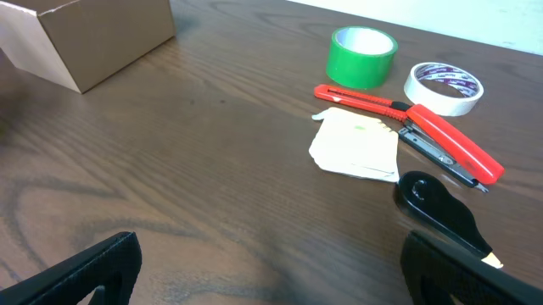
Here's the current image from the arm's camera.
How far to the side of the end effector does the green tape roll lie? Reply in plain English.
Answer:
The left/right gap between the gripper fingers and the green tape roll measures 10.3 cm right.
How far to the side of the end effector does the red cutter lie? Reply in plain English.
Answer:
The left/right gap between the gripper fingers and the red cutter measures 16.3 cm right.
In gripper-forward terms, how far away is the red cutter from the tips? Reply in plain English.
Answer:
For the fingertips to be even with the red cutter, the arm must advance 19.2 cm.
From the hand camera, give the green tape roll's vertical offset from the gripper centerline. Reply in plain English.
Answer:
In end-effector coordinates, the vertical delta from the gripper's pointing axis to the green tape roll is 3.8 cm up.
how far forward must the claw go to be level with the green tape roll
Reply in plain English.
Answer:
Counting only the direction the gripper points, the green tape roll is ahead of the jaw tips by 29.7 cm.
